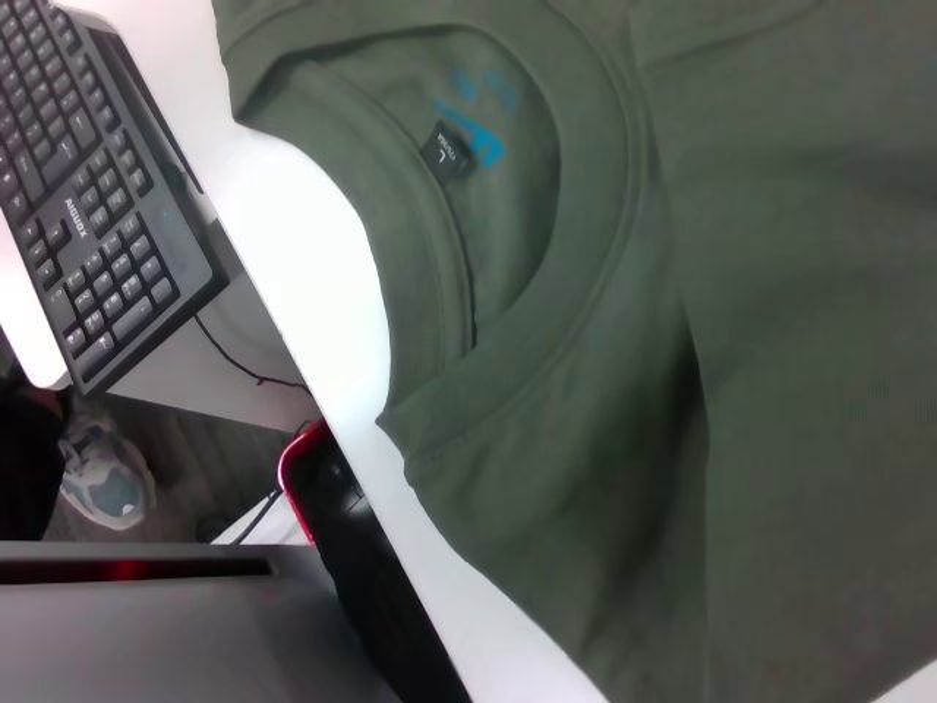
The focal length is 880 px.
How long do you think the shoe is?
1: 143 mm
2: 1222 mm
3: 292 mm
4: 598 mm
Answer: 1
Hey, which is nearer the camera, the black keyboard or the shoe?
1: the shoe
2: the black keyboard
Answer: 2
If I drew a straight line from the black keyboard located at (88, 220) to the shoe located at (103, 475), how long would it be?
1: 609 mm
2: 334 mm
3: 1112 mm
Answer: 1
